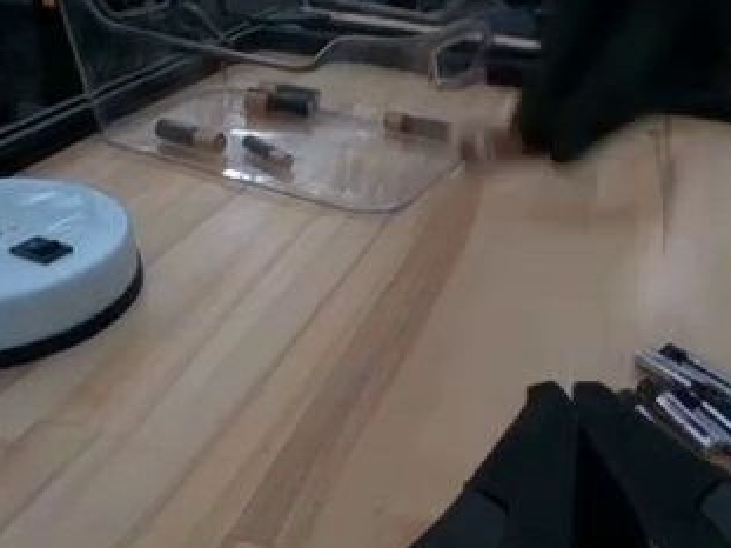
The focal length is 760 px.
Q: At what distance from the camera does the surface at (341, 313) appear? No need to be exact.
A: About 368 mm
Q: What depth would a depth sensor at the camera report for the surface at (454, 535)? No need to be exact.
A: About 64 mm
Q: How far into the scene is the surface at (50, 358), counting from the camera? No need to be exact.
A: About 338 mm
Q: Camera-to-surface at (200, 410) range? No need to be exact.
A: About 310 mm
